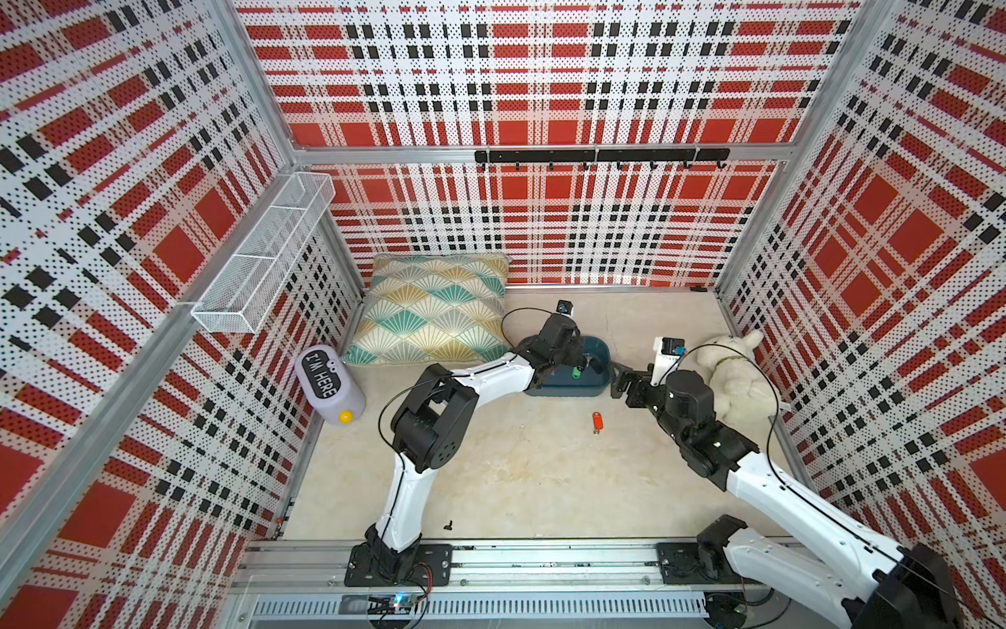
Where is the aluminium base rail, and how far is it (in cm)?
(608, 582), 74.0 cm
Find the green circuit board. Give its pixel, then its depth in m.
(395, 603), 0.703 m
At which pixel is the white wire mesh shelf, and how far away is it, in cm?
(239, 294), 70.3 cm
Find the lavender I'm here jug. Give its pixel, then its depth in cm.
(334, 394), 87.6 cm
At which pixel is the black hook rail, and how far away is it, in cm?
(687, 155), 90.1 cm
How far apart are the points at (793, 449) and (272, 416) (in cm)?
124.0
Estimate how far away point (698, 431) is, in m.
0.601
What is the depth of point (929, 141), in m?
0.634
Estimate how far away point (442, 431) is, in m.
0.535
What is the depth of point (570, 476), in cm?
86.4
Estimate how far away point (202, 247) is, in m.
0.677
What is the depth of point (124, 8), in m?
0.548
